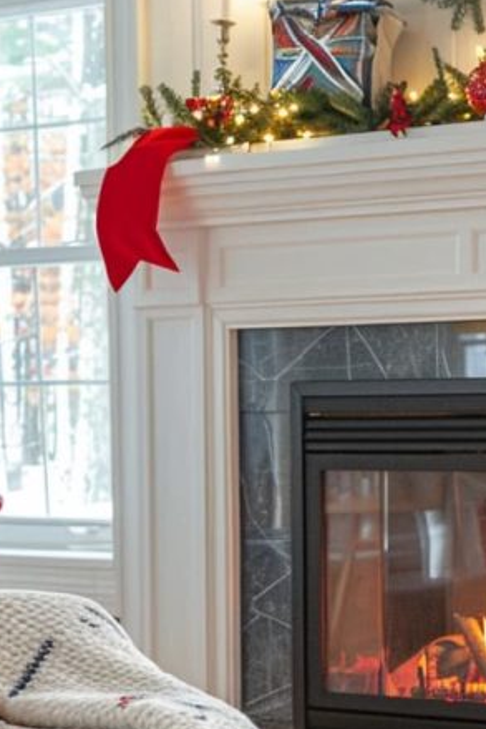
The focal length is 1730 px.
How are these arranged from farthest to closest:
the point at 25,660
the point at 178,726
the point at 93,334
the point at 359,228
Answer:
the point at 93,334
the point at 359,228
the point at 25,660
the point at 178,726

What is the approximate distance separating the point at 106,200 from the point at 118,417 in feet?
1.90

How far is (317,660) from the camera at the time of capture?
12.7ft

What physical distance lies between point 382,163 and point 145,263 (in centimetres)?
66

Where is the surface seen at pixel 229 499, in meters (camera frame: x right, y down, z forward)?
(-0.03, 0.31, 3.97)

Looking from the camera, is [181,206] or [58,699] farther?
[181,206]

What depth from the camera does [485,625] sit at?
3714mm

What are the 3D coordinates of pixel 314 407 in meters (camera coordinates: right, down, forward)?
(0.16, 0.10, 3.88)

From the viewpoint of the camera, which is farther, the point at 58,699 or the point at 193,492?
the point at 193,492

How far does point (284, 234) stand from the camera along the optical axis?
3.86 meters

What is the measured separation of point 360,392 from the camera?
381cm

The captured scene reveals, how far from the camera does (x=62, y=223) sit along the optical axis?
4.53 meters

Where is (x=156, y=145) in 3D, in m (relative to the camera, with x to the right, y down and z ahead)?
(-0.19, -0.48, 3.86)

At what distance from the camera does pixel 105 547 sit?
4.38 meters

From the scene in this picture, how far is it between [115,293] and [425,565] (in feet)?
3.25

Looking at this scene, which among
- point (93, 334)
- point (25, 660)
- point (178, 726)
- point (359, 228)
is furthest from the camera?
point (93, 334)

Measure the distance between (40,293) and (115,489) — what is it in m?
0.65

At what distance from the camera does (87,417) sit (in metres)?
4.46

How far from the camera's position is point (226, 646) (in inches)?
156

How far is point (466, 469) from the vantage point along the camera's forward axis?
145 inches

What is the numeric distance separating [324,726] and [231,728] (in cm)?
172

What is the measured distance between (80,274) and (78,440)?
1.39ft
